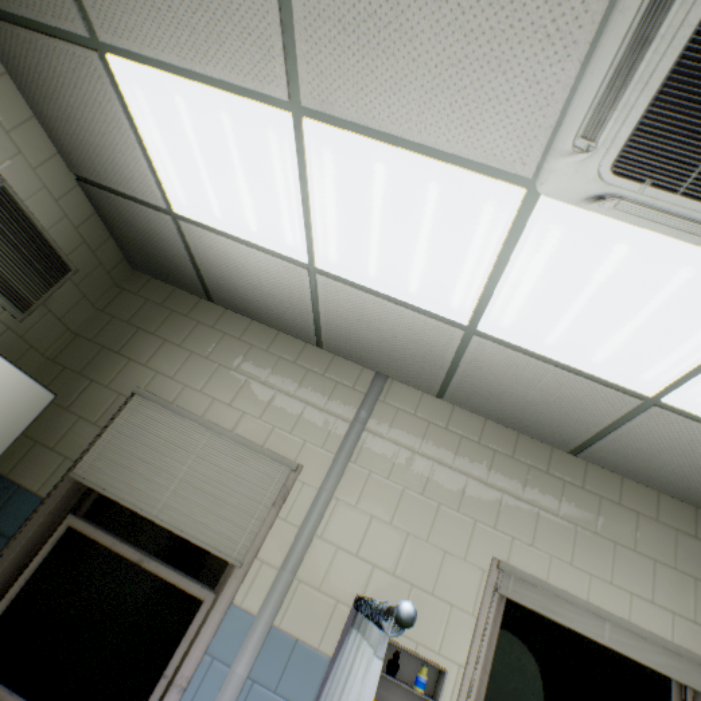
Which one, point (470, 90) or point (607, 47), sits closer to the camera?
point (607, 47)

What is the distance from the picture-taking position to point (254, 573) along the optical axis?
107 inches

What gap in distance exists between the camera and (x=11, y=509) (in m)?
2.90

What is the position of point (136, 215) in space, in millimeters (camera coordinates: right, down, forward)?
(-1462, -935, 3008)

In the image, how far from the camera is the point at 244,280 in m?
3.08

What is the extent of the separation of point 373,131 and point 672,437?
2308mm

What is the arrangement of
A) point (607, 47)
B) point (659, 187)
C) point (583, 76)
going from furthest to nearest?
point (659, 187), point (583, 76), point (607, 47)

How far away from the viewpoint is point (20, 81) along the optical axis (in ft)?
7.76

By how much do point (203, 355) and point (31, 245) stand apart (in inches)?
50.9

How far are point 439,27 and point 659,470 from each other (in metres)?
2.84

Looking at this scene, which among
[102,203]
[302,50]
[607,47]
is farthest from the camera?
[102,203]

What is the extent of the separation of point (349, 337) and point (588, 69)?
2180mm

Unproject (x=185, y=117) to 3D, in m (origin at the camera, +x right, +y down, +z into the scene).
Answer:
(-0.78, -1.11, 2.03)

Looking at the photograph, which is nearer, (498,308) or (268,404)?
(498,308)

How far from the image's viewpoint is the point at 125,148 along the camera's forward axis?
2435mm

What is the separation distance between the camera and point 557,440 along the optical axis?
295 cm

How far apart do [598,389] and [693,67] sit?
1685 millimetres

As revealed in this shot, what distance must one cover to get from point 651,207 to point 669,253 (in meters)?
0.28

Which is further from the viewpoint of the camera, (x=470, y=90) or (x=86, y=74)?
(x=86, y=74)

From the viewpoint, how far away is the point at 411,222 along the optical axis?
6.30 feet

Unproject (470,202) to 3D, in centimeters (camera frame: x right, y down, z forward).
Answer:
(49, -61, 168)

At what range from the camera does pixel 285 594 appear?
2625mm

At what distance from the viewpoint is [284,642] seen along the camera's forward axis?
8.39 feet
